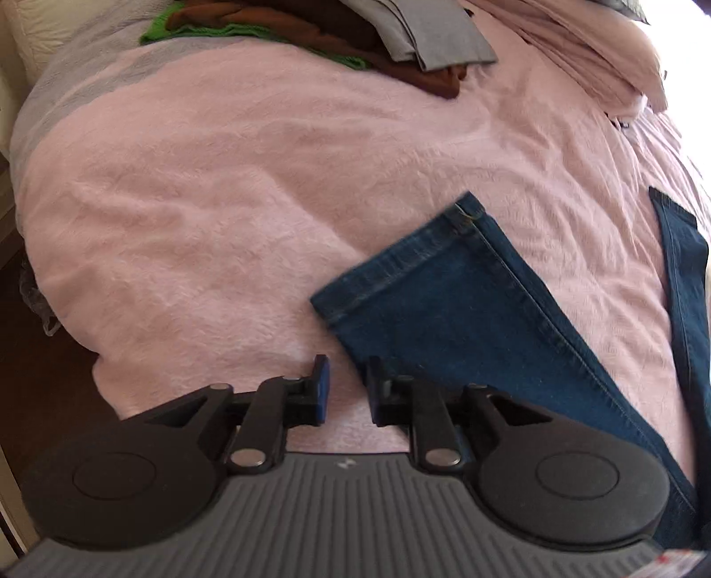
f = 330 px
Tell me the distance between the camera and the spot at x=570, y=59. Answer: around 40.3cm
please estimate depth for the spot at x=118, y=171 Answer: around 19.8cm
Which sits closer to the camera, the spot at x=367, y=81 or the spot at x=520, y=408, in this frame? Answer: the spot at x=520, y=408
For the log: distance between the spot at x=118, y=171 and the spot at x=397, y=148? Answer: around 21.3cm
